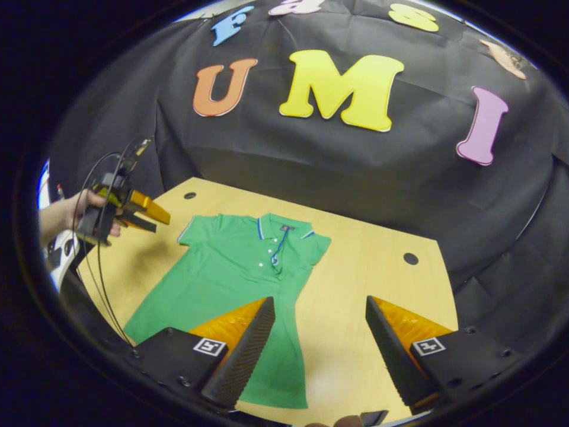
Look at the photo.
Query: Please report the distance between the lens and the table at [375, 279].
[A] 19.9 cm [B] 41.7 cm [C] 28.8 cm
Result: B
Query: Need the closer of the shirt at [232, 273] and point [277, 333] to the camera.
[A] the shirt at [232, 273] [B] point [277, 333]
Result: B
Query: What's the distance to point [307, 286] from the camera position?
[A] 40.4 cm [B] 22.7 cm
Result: A
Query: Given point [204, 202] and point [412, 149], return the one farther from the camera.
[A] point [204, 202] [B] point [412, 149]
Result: A
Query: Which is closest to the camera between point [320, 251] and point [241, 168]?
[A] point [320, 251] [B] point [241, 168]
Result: A
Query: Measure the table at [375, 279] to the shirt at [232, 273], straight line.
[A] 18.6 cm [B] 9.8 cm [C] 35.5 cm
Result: C
